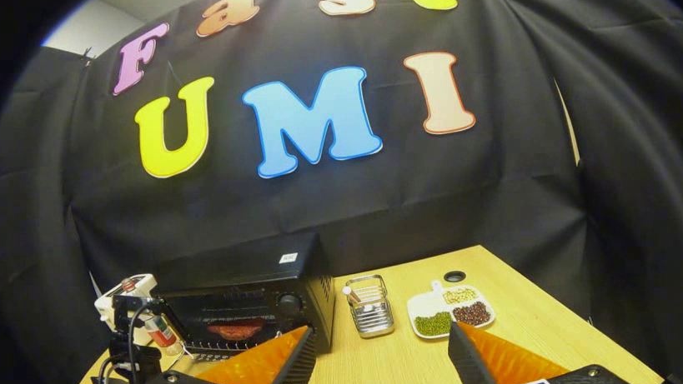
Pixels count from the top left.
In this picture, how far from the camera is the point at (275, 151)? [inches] 27.7 inches
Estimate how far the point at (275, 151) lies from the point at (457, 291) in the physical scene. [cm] 59.0 centimetres
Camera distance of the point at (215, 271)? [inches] 17.5 inches
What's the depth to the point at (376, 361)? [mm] 338 millimetres
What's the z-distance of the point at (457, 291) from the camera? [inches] 18.0 inches
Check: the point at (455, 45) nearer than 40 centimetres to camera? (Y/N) N
